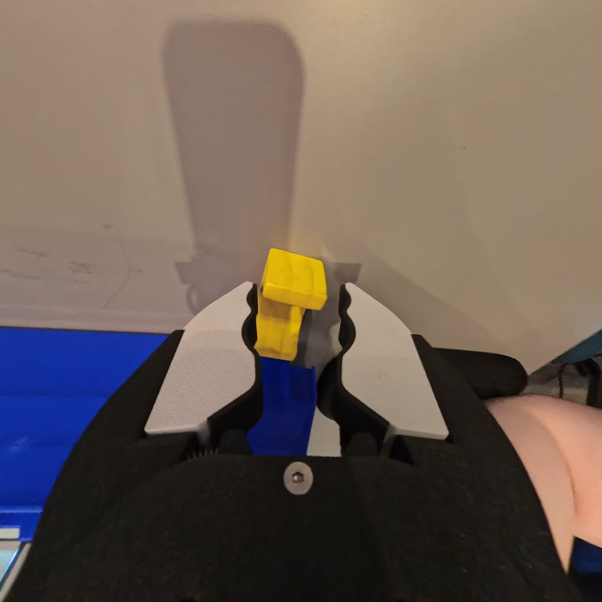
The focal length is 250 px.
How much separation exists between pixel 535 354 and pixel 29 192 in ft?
1.151

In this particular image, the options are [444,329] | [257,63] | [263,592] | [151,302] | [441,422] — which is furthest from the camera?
[444,329]

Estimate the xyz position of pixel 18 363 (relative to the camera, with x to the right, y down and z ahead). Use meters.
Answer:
(-0.172, 0.038, 0.154)

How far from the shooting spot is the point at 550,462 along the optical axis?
0.180m

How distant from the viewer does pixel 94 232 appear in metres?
0.129

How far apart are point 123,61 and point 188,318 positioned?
0.429 feet

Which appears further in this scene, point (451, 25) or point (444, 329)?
point (444, 329)

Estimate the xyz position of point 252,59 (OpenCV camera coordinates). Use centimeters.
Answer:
(-1.6, -8.1, 8.5)

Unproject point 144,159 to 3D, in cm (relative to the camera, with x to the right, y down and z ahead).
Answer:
(-6.6, -5.9, 10.6)

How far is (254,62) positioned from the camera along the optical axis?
3.38 inches

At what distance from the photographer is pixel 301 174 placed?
0.111 meters

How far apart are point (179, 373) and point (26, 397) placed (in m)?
0.134

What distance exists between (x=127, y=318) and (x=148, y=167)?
0.110 meters

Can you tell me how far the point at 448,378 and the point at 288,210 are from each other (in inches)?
3.78

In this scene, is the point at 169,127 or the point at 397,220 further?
the point at 397,220

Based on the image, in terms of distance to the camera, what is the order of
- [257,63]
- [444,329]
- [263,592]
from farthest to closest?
[444,329] > [257,63] > [263,592]

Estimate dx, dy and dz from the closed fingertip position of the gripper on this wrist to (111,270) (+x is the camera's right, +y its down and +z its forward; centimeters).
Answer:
(-10.9, -1.0, 0.1)

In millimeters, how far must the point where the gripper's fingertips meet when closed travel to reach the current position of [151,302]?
99

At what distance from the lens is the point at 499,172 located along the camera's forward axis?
112 mm

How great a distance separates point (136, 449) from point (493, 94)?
0.158 m

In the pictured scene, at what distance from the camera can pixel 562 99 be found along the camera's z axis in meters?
0.094

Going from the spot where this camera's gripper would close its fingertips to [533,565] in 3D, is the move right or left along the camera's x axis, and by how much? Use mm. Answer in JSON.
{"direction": "right", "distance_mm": 40}

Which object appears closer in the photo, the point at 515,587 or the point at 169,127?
the point at 515,587

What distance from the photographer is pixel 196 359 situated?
0.080m

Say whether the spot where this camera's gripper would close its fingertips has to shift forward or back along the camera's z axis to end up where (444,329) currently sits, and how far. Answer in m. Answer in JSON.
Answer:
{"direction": "forward", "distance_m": 0.045}

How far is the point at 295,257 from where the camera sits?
135 mm

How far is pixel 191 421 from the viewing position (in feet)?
0.205
